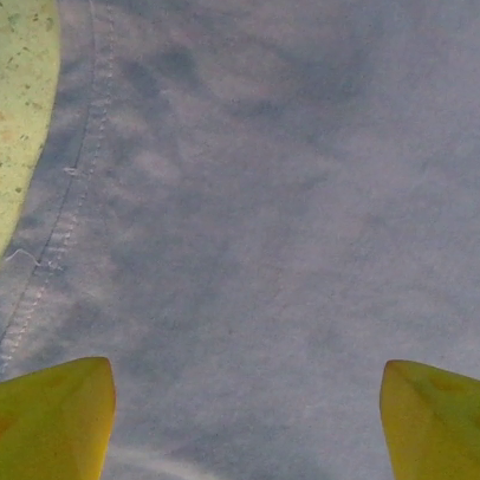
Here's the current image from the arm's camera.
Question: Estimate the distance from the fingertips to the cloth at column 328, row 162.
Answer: Roughly 10.7 cm

